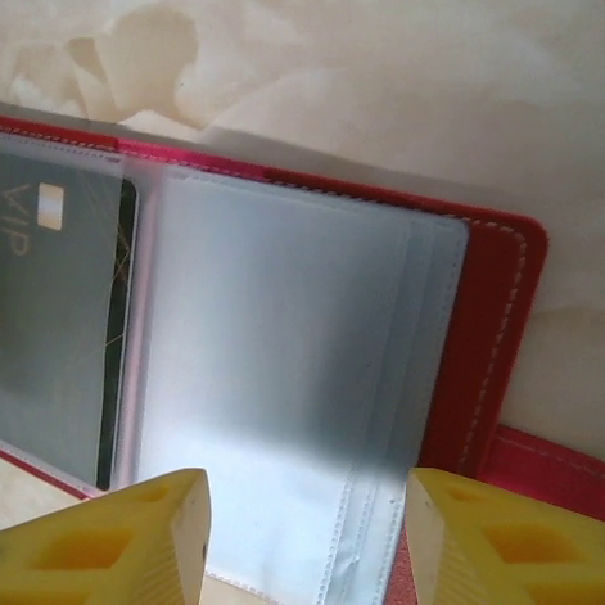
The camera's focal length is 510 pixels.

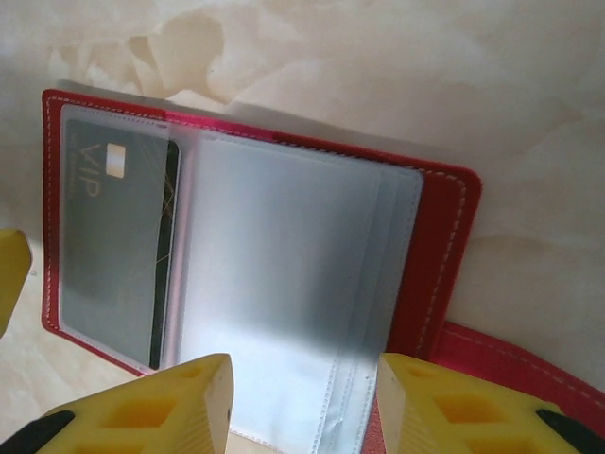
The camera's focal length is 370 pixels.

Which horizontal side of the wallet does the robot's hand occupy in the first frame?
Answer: right
